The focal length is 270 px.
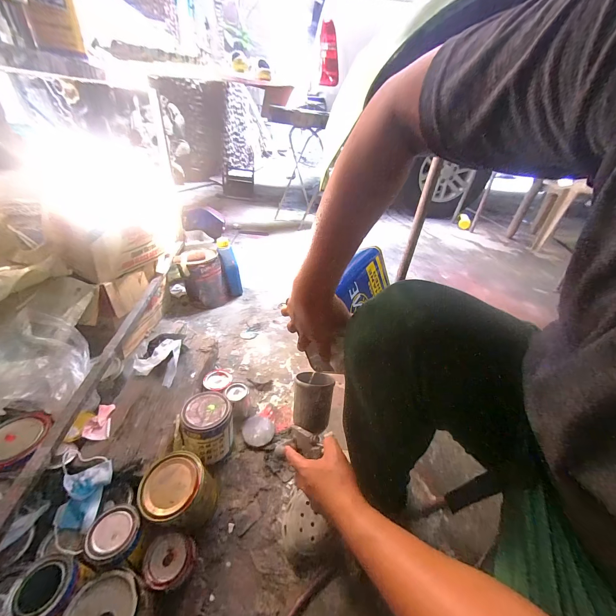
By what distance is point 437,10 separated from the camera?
0.551 meters

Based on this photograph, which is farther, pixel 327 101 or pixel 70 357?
pixel 327 101

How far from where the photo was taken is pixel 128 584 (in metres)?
0.395

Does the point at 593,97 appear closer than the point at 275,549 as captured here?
Yes

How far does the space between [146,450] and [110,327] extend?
404mm

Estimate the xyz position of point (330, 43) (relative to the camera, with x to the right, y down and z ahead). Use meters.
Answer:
(0.159, -1.857, 1.928)

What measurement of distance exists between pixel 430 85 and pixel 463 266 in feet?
5.444

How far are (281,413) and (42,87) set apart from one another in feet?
8.373

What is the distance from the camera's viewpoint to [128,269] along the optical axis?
771 millimetres

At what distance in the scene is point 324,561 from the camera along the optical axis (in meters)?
0.516

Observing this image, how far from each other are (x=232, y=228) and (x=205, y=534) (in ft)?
5.511

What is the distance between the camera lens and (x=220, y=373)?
77.7 cm

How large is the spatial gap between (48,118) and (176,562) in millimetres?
2790

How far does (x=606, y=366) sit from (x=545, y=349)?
126mm

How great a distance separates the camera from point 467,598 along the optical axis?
0.231 meters

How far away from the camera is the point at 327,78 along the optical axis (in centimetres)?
199.6

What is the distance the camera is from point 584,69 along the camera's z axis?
0.556ft

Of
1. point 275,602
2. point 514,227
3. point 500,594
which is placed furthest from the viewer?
point 514,227

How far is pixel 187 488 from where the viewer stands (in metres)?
0.467

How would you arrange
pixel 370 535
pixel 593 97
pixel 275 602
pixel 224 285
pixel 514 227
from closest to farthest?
pixel 593 97
pixel 370 535
pixel 275 602
pixel 224 285
pixel 514 227

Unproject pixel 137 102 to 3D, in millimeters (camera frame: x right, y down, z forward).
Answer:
(-1247, -1504, 2005)

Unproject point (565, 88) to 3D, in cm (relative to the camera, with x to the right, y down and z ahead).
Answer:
(17.0, -14.4, 18.1)

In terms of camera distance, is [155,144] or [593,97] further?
[155,144]
